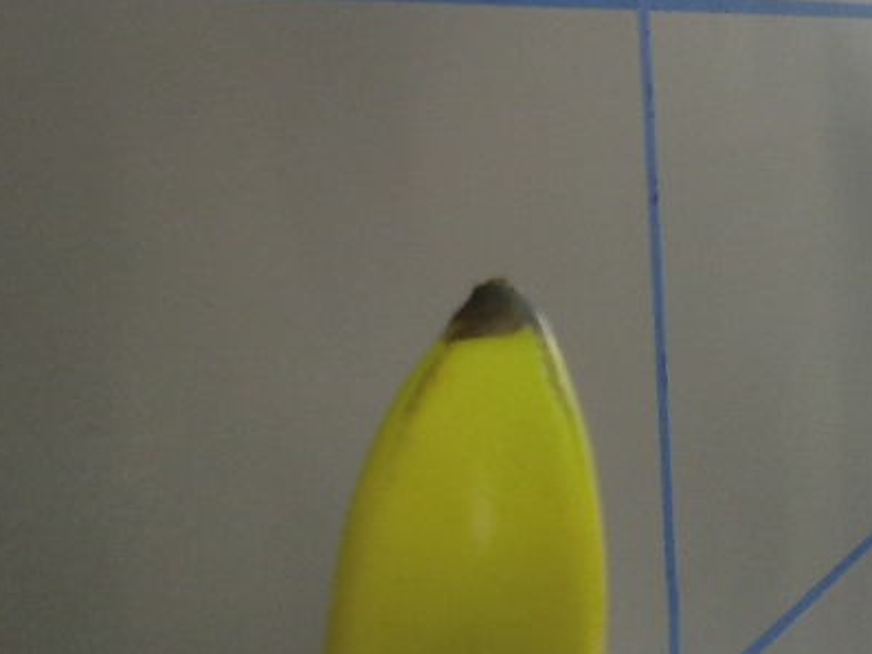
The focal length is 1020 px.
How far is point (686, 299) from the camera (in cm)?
56.3
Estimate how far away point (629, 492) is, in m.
0.526
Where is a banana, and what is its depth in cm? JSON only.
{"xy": [471, 604], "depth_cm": 11.5}
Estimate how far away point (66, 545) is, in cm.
30.3
